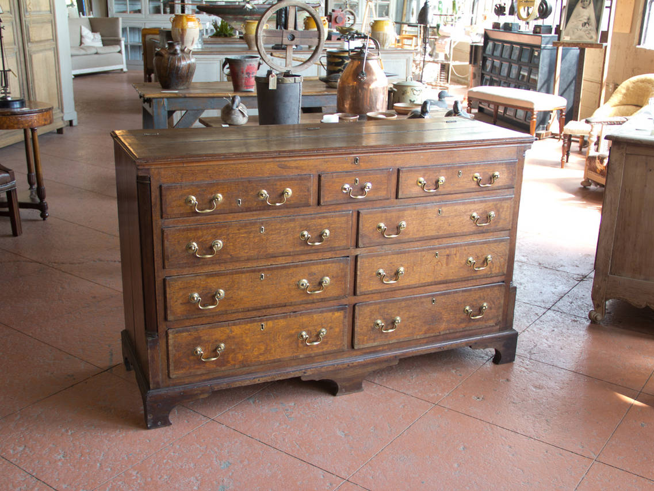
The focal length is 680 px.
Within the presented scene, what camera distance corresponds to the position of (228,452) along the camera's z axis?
7.16 feet

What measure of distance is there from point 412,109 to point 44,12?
480 centimetres

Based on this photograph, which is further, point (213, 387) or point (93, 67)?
point (93, 67)

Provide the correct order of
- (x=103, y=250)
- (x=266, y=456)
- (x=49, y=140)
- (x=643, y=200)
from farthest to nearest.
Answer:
(x=49, y=140) → (x=103, y=250) → (x=643, y=200) → (x=266, y=456)

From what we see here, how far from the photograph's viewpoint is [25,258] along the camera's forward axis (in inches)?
147

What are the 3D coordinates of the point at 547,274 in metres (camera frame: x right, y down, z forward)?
(1.21, 0.16, 3.71)

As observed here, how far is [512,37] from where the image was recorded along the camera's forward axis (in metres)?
7.70

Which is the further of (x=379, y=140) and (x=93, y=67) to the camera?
(x=93, y=67)

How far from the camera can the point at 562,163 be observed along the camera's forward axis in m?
6.06

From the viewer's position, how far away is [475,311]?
2.65 m

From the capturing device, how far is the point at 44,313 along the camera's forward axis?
3079 mm

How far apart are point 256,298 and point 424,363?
2.80 feet

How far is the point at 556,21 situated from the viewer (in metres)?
8.53

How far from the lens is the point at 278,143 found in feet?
7.51

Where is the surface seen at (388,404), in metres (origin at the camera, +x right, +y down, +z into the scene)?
(0.22, 0.58, 2.48)

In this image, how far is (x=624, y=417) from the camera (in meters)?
2.42

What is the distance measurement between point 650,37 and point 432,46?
18.7 feet

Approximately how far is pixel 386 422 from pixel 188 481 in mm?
704

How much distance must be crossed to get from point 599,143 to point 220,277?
423 cm

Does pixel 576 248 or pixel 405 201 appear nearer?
pixel 405 201

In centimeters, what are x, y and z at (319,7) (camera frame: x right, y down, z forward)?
(-3, -103, 295)

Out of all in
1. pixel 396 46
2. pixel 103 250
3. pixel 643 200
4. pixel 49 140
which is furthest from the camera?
pixel 396 46

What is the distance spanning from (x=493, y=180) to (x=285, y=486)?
1297mm
